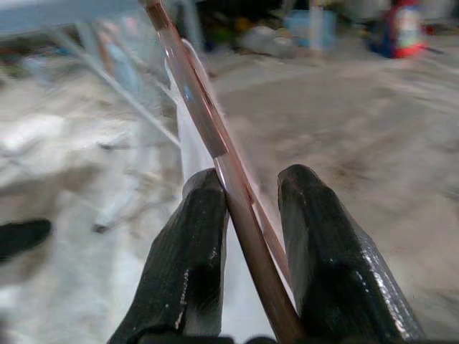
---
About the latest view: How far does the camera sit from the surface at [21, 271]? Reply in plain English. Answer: It's 38.2 inches away.
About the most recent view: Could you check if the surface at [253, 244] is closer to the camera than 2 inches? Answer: No.
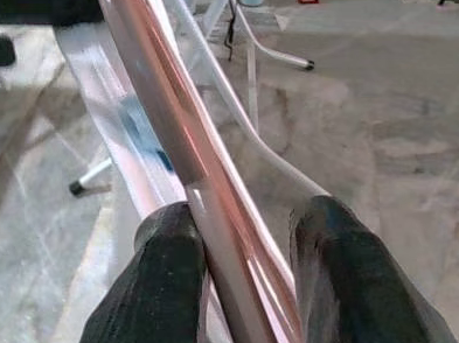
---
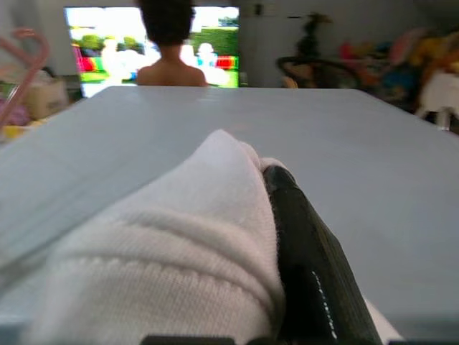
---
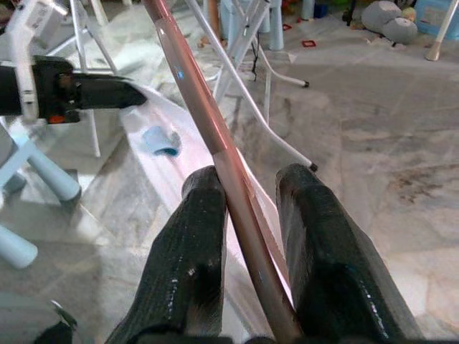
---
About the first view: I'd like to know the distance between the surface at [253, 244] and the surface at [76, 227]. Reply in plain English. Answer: About 45.5 inches apart.
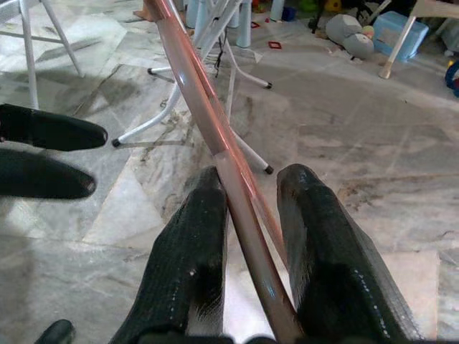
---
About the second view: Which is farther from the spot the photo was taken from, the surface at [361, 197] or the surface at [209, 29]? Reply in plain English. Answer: the surface at [361, 197]
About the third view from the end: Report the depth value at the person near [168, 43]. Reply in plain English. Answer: Looks like 37.7 inches.
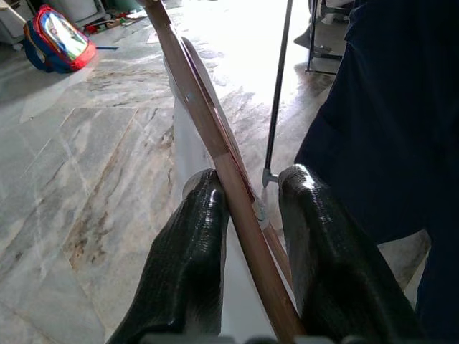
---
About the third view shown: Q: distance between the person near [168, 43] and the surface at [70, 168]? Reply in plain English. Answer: roughly 28.4 inches
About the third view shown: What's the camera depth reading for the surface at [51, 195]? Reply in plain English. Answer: Its depth is about 12.2 inches.
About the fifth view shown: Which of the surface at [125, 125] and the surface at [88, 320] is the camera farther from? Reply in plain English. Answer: It would be the surface at [125, 125].
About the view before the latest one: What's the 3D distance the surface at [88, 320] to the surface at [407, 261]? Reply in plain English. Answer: They're about 38.8 inches apart.
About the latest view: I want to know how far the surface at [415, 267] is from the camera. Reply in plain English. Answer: About 31.7 inches.
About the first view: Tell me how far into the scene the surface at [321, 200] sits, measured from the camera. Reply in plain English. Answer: It's about 2.8 inches away.
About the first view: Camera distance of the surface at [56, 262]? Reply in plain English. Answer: Somewhere near 38.4 inches.
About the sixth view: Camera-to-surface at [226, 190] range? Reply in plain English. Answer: It's about 3.4 inches away.
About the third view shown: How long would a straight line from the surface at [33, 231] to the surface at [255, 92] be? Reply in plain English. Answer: About 27.5 inches.
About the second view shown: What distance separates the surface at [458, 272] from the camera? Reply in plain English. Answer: Approximately 38.8 inches.
